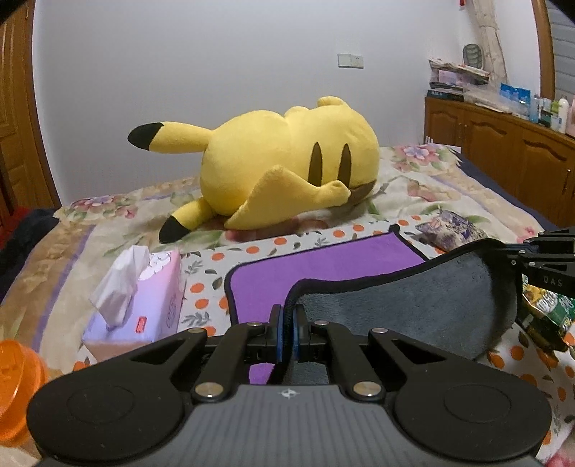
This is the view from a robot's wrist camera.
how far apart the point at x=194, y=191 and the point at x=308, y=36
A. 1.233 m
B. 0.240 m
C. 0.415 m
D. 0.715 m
A
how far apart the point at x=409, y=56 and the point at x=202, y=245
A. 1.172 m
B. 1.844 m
B
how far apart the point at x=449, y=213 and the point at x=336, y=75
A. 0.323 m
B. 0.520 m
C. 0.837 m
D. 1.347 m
D
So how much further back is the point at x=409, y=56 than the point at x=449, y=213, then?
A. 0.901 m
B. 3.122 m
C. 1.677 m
A
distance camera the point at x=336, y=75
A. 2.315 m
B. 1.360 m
B
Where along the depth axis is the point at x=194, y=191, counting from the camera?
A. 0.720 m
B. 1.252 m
A
